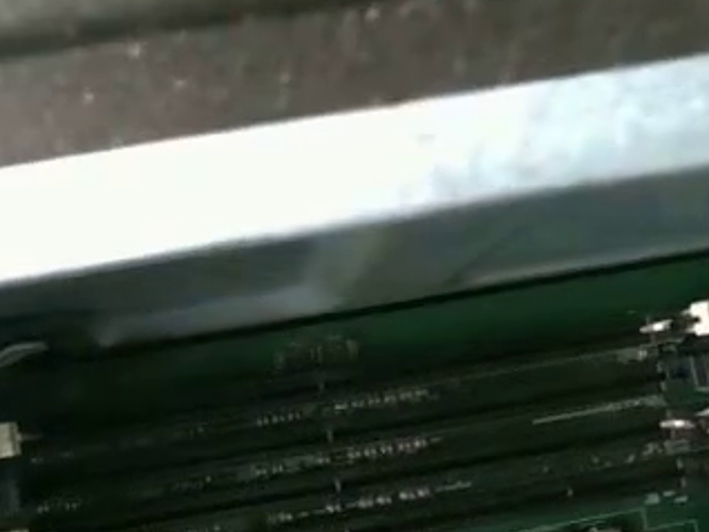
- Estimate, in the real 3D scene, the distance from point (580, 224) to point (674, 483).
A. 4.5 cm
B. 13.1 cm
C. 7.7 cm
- C
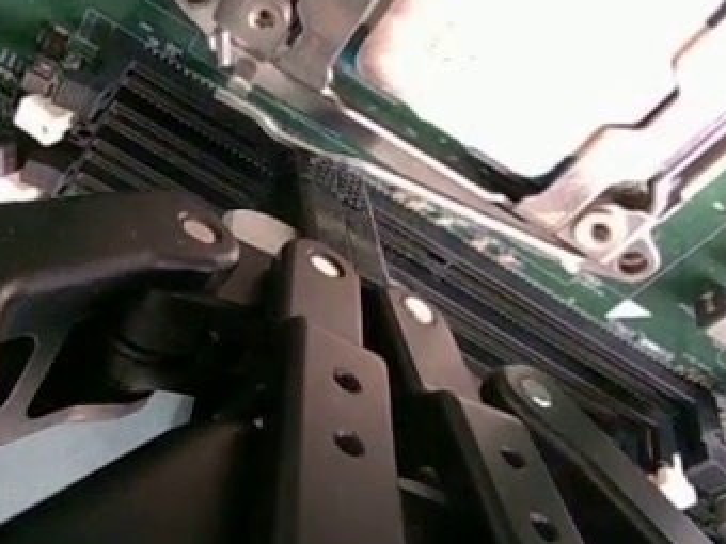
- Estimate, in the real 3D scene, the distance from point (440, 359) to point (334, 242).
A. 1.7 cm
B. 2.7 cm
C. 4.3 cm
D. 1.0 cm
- B
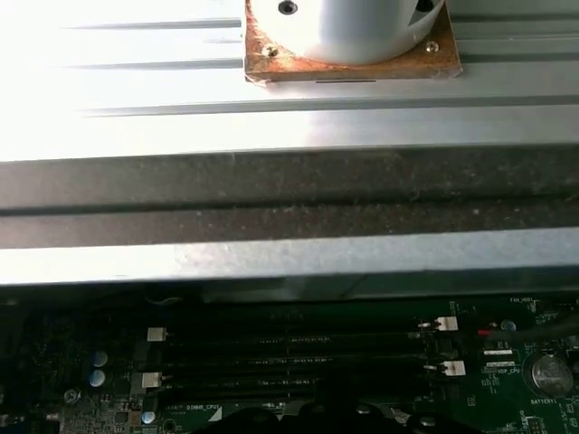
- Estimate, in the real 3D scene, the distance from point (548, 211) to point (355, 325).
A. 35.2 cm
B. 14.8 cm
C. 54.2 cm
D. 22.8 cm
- B
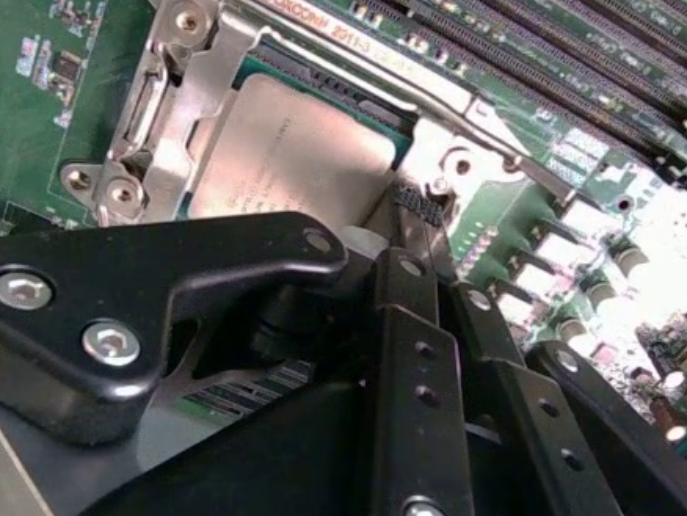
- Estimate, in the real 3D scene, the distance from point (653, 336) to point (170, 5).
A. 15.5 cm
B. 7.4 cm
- A
